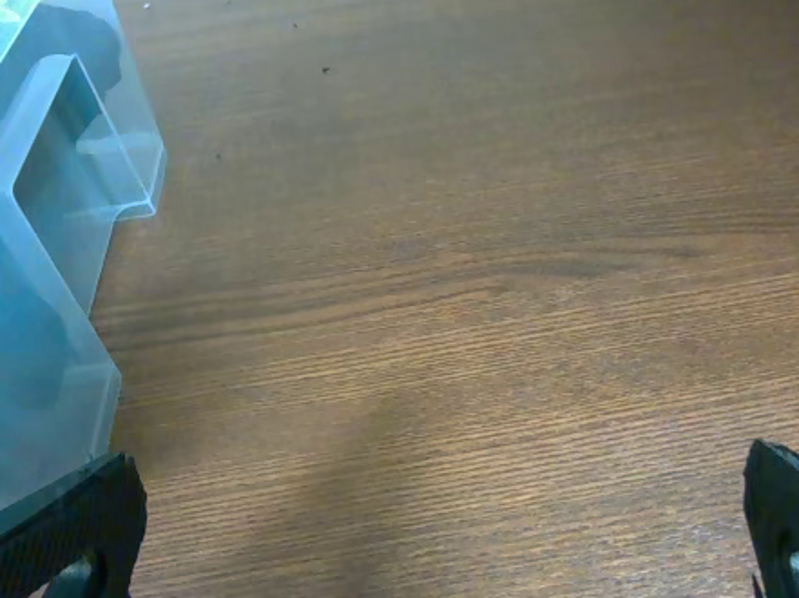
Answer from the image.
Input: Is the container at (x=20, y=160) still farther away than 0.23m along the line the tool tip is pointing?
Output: nope
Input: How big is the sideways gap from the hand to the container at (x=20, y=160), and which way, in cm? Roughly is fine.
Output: 14cm to the left
